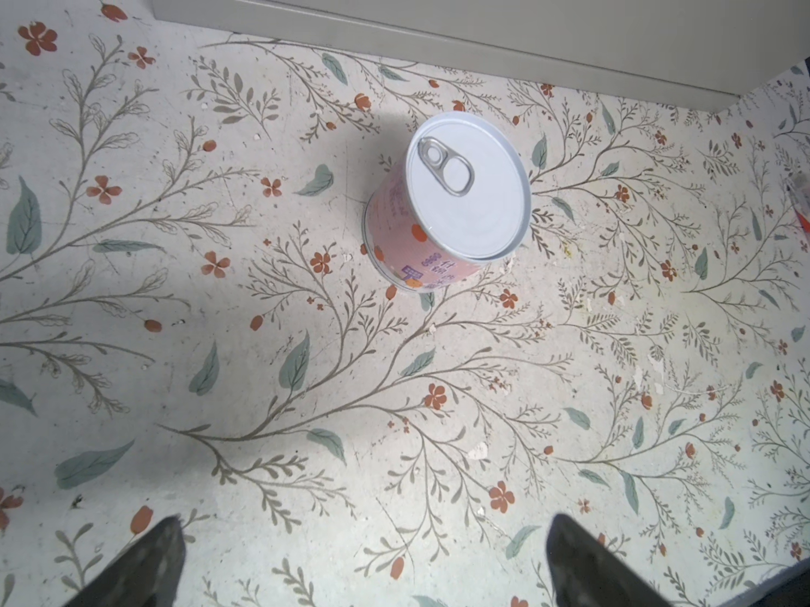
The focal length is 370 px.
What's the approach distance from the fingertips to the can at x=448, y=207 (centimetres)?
The can at x=448, y=207: 12.5 centimetres.
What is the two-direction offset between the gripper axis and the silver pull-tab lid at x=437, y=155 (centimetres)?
You'd move 3.9 centimetres right and 7.7 centimetres up.
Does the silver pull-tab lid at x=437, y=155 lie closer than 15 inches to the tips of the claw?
yes
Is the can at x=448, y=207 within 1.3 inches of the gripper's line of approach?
no
